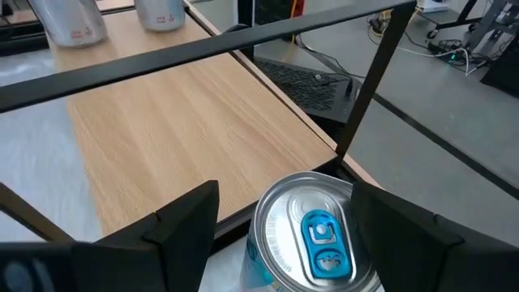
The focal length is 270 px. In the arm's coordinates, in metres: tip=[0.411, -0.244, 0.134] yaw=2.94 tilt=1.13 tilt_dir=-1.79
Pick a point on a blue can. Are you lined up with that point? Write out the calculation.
Blue can: at (312, 235)
Where the gripper would land if it went straight down: (288, 199)
Offset right in the picture ≈ 0.009 m
Offset up in the picture ≈ -0.017 m
Picture right, in the arm's axes = (cos(yaw), sin(yaw)) = (cos(2.94), sin(2.94)) = (-0.980, 0.200)
Picture up, in the arm's axes = (-sin(yaw), cos(yaw)) = (-0.200, -0.980)
Move = offset right × picture right + offset up × picture up = 0.009 × (-0.980, 0.200) + (-0.017) × (-0.200, -0.980) = (-0.005, 0.018) m
Goal = tip + move = (0.411, -0.244) + (-0.005, 0.018) = (0.406, -0.226) m
Length of the move = √((-0.005)² + 0.018²) = 0.019 m
Lined up (within 0.02 m)? 0.019 < 0.02, so yes
